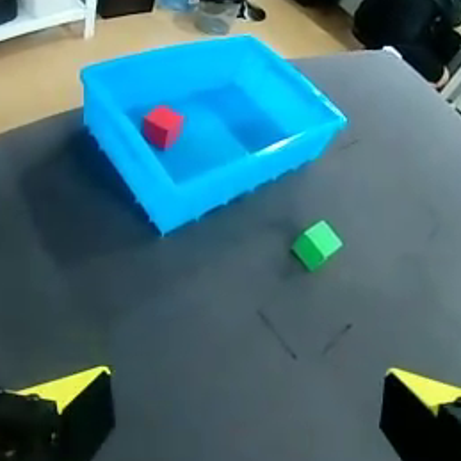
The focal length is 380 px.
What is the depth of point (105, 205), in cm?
31.8
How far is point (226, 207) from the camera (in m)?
0.358
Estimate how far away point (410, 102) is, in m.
0.623
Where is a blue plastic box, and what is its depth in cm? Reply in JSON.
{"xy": [258, 121], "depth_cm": 43.4}
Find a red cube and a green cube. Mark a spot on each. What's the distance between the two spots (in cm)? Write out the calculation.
Red cube: pixel (164, 121), depth ≈ 34.3 cm
Green cube: pixel (319, 242), depth ≈ 33.3 cm
Gap across the image ≈ 18.5 cm
Depth gap = 34.3 − 33.3 = 1.0 cm
Distance = √(gap across the image² + depth gap²) = √(18.5² + 1.0²) = 18.5 cm
